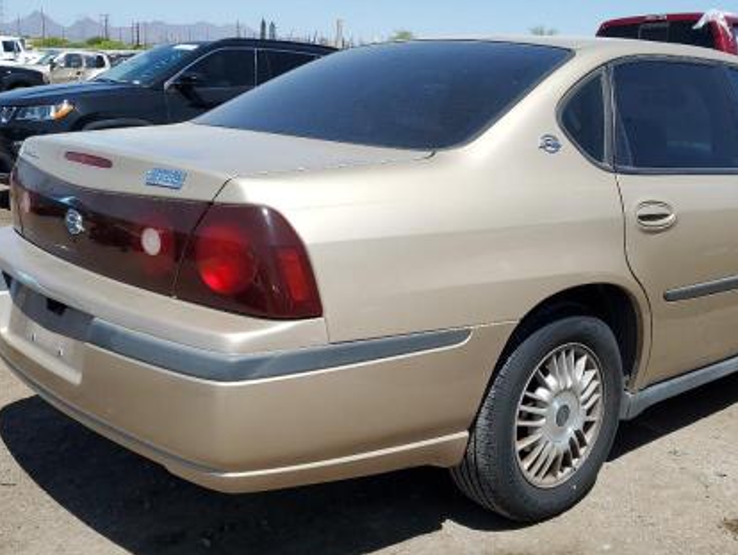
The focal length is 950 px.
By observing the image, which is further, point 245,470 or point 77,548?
point 77,548

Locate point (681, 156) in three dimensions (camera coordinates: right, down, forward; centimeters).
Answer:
(117, -45, 350)

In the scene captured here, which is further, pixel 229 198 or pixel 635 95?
pixel 635 95

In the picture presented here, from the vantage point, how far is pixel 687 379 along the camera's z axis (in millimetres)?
3607

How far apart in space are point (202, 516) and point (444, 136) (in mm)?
1466

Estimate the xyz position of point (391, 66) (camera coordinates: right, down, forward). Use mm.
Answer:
(85, -788, 3583)

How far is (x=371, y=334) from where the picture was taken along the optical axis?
8.21 feet

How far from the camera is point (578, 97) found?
3160 millimetres

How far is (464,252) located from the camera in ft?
8.75

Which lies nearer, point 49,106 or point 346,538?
point 346,538

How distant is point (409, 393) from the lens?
2612mm

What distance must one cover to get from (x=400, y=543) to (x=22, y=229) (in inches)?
64.4

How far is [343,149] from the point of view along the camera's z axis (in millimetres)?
2907

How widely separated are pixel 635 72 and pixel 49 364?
2.24 m

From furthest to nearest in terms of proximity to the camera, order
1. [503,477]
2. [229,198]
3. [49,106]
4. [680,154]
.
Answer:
[49,106] → [680,154] → [503,477] → [229,198]

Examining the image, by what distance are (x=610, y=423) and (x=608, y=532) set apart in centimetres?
39

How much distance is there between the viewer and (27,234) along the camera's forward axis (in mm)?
3250

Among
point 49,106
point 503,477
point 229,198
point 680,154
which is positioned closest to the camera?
point 229,198

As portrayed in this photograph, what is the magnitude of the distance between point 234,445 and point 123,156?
925 millimetres

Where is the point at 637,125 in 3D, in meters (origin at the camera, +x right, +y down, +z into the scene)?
(0.96, -0.54, 3.36)

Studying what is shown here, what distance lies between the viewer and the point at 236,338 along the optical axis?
2379 millimetres

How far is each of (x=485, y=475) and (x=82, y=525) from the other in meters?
1.29

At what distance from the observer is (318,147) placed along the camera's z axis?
2934 mm
